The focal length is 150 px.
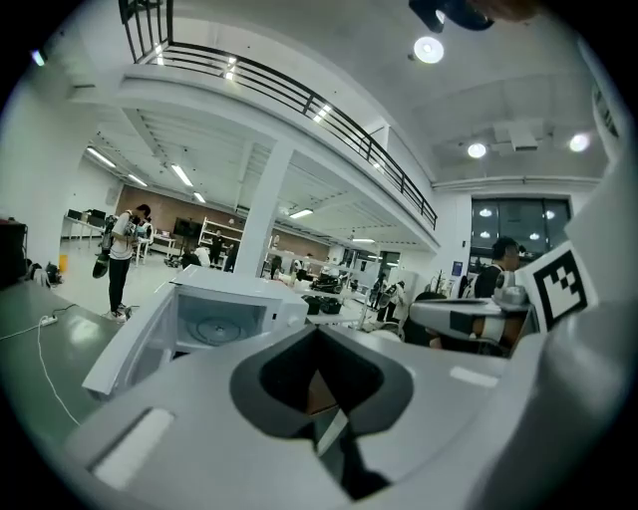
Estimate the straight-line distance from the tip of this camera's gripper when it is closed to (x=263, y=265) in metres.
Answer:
1.595

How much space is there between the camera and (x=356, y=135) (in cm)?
208.4

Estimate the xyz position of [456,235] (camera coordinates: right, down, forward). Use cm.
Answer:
(436.3, -61.5, 372.1)

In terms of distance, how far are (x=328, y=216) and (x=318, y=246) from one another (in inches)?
74.32

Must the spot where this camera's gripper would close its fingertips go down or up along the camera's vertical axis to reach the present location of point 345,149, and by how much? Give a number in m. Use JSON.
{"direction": "up", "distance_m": 1.403}

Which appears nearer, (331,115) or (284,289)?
(284,289)

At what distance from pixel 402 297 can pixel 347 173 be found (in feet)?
13.554

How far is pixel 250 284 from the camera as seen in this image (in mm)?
538

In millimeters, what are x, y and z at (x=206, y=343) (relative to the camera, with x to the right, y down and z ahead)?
(-350, 281, 375)

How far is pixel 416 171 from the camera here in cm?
354.2

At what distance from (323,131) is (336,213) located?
2.567 m

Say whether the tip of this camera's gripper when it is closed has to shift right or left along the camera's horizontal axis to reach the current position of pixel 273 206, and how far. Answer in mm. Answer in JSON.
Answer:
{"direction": "left", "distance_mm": 440}

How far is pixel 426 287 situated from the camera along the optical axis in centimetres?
406.6

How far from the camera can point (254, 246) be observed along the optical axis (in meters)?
1.383

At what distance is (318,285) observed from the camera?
2.069m

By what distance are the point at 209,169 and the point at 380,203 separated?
360.4 centimetres

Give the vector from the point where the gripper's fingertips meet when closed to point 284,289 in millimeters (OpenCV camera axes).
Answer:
(-143, 89, 498)

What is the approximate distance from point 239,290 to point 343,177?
1882 mm

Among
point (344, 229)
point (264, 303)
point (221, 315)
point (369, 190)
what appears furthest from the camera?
point (344, 229)

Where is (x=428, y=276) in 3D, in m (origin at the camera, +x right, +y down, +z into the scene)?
(3.615, 0.697, 4.232)

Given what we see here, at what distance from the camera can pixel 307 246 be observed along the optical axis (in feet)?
19.928

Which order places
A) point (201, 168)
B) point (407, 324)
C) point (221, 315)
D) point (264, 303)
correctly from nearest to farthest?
point (264, 303), point (221, 315), point (407, 324), point (201, 168)

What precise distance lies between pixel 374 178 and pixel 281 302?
2.258 meters

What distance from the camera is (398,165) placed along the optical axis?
2.737 meters

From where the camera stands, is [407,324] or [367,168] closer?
[407,324]

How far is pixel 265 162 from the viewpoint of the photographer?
2231 millimetres

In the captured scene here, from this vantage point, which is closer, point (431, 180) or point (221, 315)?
point (221, 315)
